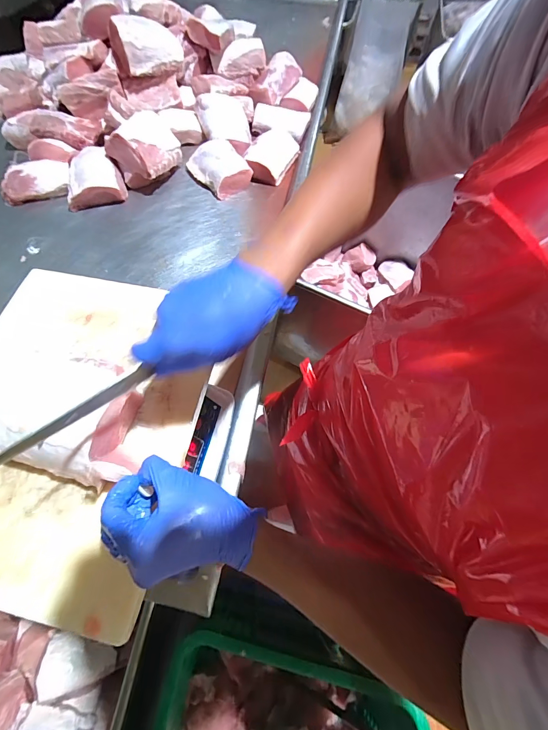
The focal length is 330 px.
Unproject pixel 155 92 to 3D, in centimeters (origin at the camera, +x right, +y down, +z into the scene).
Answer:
(-35.0, -79.8, 89.4)

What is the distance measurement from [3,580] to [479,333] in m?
0.447

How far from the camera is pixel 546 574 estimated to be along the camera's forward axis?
0.148m

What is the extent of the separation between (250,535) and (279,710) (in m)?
0.601

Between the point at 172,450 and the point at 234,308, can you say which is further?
the point at 172,450

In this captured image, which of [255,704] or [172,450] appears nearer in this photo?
[172,450]

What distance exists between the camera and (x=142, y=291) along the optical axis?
45.5cm

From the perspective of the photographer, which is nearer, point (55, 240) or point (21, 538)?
point (21, 538)

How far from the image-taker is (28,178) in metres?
0.777

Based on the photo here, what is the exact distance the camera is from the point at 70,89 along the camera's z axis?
819 mm

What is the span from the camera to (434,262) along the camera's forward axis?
24.5 cm

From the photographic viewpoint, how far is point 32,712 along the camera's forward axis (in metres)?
0.651

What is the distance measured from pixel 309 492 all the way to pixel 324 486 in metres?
0.041

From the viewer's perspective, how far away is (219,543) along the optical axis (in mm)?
288

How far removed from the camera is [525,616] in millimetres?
157

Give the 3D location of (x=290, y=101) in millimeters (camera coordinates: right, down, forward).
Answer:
(45, -793, 948)

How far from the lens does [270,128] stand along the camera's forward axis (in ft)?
3.009

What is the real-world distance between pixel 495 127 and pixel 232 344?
246 mm

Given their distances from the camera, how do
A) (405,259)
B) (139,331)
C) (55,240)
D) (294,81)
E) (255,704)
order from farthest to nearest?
(405,259), (294,81), (55,240), (255,704), (139,331)

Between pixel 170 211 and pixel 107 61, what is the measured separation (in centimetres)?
53.6

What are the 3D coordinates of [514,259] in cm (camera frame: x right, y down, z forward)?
(12.3, -5.6, 17.7)

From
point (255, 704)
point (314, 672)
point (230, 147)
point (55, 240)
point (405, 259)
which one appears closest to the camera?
point (314, 672)

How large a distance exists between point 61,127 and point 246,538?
1.083 metres
